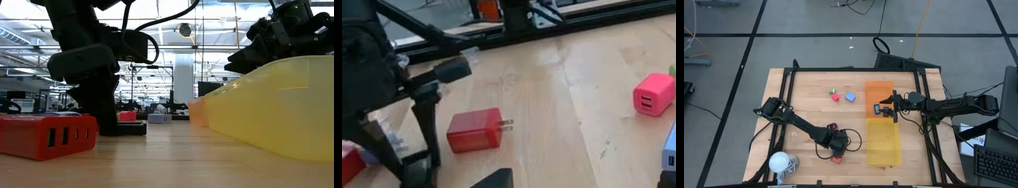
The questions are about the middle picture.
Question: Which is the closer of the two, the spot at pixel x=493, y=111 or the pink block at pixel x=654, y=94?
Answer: The pink block at pixel x=654, y=94.

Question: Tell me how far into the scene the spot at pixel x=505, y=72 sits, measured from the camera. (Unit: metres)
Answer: 0.56 metres.

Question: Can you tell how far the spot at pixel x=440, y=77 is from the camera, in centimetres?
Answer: 37 centimetres.

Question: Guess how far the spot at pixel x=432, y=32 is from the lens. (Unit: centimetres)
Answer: 66 centimetres.

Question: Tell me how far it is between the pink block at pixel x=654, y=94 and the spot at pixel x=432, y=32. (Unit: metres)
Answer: 0.44 metres.

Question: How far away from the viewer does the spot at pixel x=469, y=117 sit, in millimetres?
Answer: 405 millimetres.

